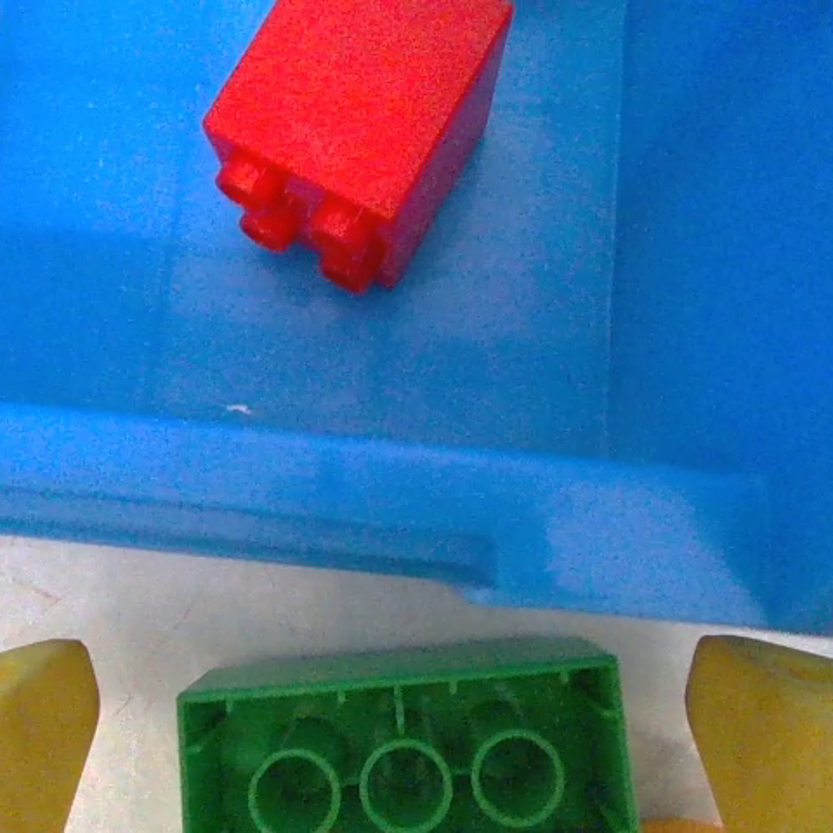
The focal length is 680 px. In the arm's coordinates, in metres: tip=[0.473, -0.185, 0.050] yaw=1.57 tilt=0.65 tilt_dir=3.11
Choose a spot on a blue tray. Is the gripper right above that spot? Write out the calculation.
Blue tray: at (273, 495)
Where the gripper would land: (388, 667)
Error right in the image ~ -0.012 m
Error up in the image ~ 0.022 m
Image right, in the arm's axes = (cos(yaw), sin(yaw)) = (cos(1.57), sin(1.57)) = (0.001, 1.000)
Image up, in the arm's axes = (-sin(yaw), cos(yaw)) = (-1.000, 0.001)
Move = error right * image right + error up * image up = -0.012 * (0.001, 1.000) + 0.022 * (-1.000, 0.001) = (-0.022, -0.012) m
Target = tip + move = (0.473, -0.185) + (-0.022, -0.012) = (0.451, -0.197) m
Length of the move = sqrt((-0.022)**2 + (-0.012)**2) = 0.025 m
Lined up (within 0.02 m)? 0.025 >= 0.02, so no
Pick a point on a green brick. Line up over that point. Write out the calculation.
Green brick: at (403, 747)
Where the gripper would land: (388, 667)
Error right in the image ~ 0.002 m
Error up in the image ~ -0.011 m
Image right, in the arm's axes = (cos(yaw), sin(yaw)) = (cos(1.57), sin(1.57)) = (0.001, 1.000)
Image up, in the arm's axes = (-sin(yaw), cos(yaw)) = (-1.000, 0.001)
Move = error right * image right + error up * image up = 0.002 * (0.001, 1.000) + (-0.011) * (-1.000, 0.001) = (0.011, 0.002) m
Target = tip + move = (0.473, -0.185) + (0.011, 0.002) = (0.484, -0.183) m
Length of the move = sqrt(0.011**2 + 0.002**2) = 0.011 m
Lined up before moving (within 0.02 m)? 0.011 < 0.02, so yes
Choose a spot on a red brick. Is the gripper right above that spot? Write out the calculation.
Red brick: at (358, 122)
Where the gripper would land: (388, 667)
Error right in the image ~ -0.003 m
Error up in the image ~ 0.076 m
Image right, in the arm's axes = (cos(yaw), sin(yaw)) = (cos(1.57), sin(1.57)) = (0.001, 1.000)
Image up, in the arm's axes = (-sin(yaw), cos(yaw)) = (-1.000, 0.001)
Move = error right * image right + error up * image up = -0.003 * (0.001, 1.000) + 0.076 * (-1.000, 0.001) = (-0.076, -0.003) m
Target = tip + move = (0.473, -0.185) + (-0.076, -0.003) = (0.397, -0.188) m
Length of the move = sqrt((-0.076)**2 + (-0.003)**2) = 0.076 m
Lined up (within 0.02 m)? 0.076 >= 0.02, so no
